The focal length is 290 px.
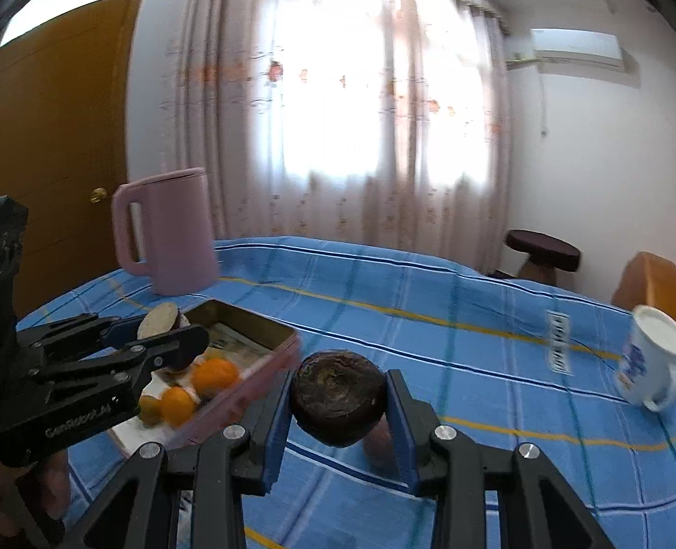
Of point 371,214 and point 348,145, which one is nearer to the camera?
point 348,145

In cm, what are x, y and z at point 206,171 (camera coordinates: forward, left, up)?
(94.0, 47.9, 39.0)

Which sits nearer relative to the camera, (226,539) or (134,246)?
(226,539)

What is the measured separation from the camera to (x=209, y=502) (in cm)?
4.5

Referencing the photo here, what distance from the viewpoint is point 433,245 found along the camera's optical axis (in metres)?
1.72

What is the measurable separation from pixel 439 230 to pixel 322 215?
820 mm

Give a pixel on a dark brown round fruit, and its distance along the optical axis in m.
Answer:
(338, 402), 0.097 m

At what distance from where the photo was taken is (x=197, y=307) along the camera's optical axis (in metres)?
0.32

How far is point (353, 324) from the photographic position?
0.36 metres

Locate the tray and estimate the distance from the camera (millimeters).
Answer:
(258, 327), 308 millimeters

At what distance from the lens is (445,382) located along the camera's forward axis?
0.854 ft

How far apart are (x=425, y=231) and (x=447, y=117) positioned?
29.98 inches

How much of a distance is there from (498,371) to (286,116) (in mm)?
1124

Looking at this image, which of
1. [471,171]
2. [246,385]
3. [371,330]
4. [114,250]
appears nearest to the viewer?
[246,385]

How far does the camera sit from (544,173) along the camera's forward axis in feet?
5.93

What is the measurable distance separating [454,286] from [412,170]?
1.25 m

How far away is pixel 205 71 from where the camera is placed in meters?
0.79

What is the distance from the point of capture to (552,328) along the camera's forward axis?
0.30 meters

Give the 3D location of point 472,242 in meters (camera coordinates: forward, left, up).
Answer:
(1.967, -0.992, 0.255)
